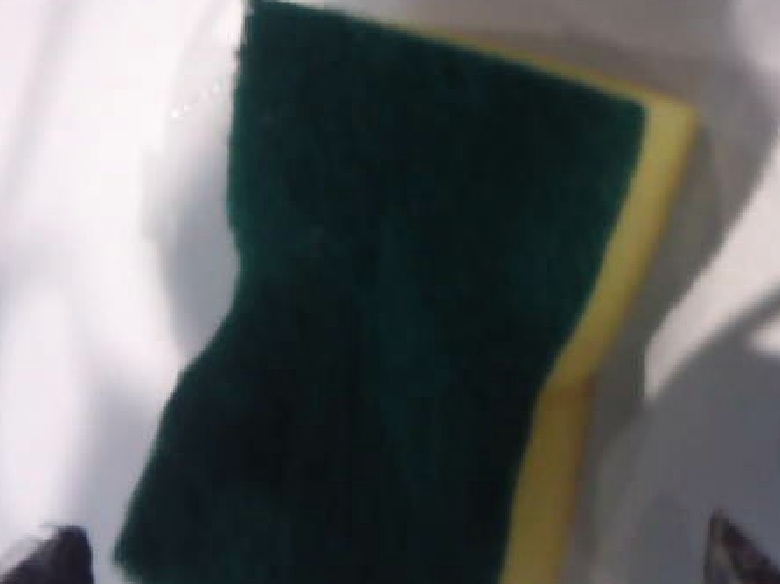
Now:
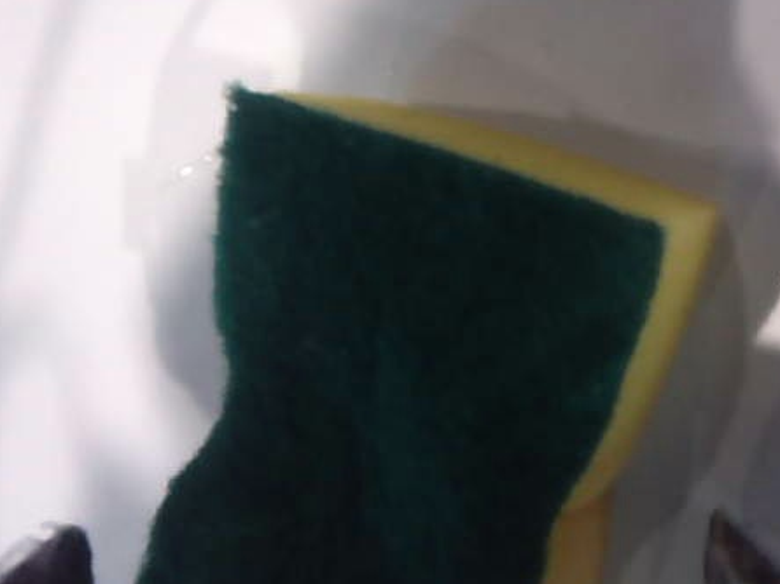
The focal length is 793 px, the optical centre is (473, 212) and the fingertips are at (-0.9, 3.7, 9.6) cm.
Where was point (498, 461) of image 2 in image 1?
[490, 332]
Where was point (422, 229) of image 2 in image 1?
[425, 119]
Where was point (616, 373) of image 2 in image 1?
[601, 241]
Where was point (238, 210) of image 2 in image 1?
[253, 110]
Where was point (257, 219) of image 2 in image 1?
[271, 117]
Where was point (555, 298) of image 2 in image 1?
[546, 179]
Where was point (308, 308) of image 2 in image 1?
[317, 198]
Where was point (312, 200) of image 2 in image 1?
[323, 94]
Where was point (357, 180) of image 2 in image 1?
[365, 72]
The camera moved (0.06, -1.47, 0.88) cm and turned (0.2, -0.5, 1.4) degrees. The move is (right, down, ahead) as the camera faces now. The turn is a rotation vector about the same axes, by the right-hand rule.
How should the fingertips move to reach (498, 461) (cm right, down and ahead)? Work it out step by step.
Same point in image 1: (490, 332)
Lens distortion: small
With the camera's turn undone = (490, 332) rotated by (-0.2, 0.5, -1.4) degrees = (500, 334)
Disparity in y = 334 − 461 = -127 px
Pixels from centre = 334 − 212 = 122 px
Depth = (focal length × move down − pixels from centre × move ahead) / disparity = (793 × (-1.47) − 122 × 0.88) / (-127) = (-1165.71 − 107.36) / (-127) = -1273.07 / (-127) = 10.0 cm
Right of the camera = (x − centre x) × depth / focal length = (498 − 473) × 10.0 / 793 = 0.3 cm
Down from the camera = (y − centre y) × depth / focal length = (461 − 212) × 10.0 / 793 = 3.1 cm
From the fingertips = (right, down, depth) − fingertips = (0.3, 3.1, 10.0) − (-0.9, 3.7, 9.6) = (1.2, -0.6, 0.4) cm
Between the fingers? maybe
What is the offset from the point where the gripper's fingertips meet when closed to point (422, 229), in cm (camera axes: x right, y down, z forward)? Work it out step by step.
Same point in image 1: (425, 119)
Lens distortion: small
With the camera's turn undone = (425, 119) rotated by (-0.2, 0.5, -1.4) degrees = (430, 123)
Disparity in y = 123 − 229 = -106 px
Pixels from centre = 123 − 212 = -89 px
Depth = (focal length × move down − pixels from centre × move ahead) / disparity = (793 × (-1.47) − (-89) × 0.88) / (-106) = (-1165.71 − (-78.32)) / (-106) = -1087.39 / (-106) = 10.3 cm
Right of the camera = (x − centre x) × depth / focal length = (422 − 473) × 10.3 / 793 = -0.7 cm
Down from the camera = (y − centre y) × depth / focal length = (229 − 212) × 10.3 / 793 = 0.2 cm
From the fingertips = (right, down, depth) − fingertips = (-0.7, 0.2, 10.3) − (-0.9, 3.7, 9.6) = (0.2, -3.5, 0.7) cm
Between the fingers? no
